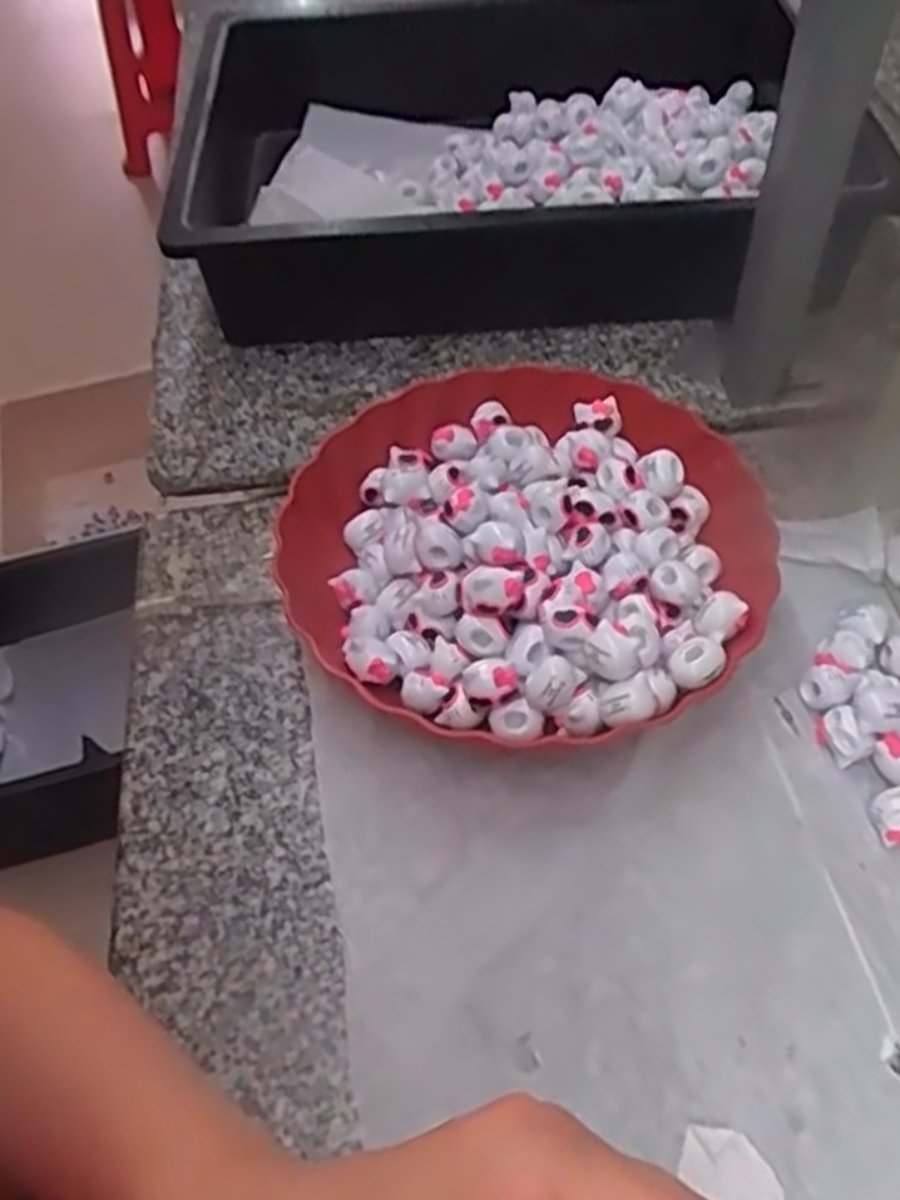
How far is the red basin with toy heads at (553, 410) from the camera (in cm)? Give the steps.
Opposite edges: (273, 556), (779, 556)
Real size ~ 26.7 cm
Size in the image = 779 - 273 = 506 px
Focal length ~ 960 px
Distance from the camera = focal length * real size / size in the image = 960 * 26.7 / 506 = 50.7 cm
